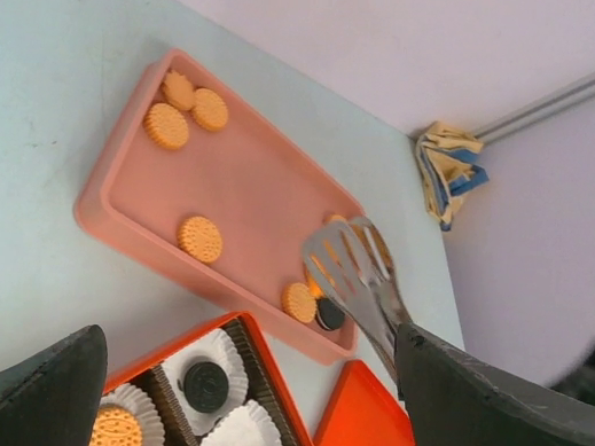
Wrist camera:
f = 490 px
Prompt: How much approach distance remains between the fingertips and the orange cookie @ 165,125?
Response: 0.34 m

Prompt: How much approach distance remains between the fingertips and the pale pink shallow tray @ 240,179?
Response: 0.36 m

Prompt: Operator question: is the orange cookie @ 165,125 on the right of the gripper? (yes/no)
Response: no

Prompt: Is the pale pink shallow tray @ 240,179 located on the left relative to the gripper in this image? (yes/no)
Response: yes

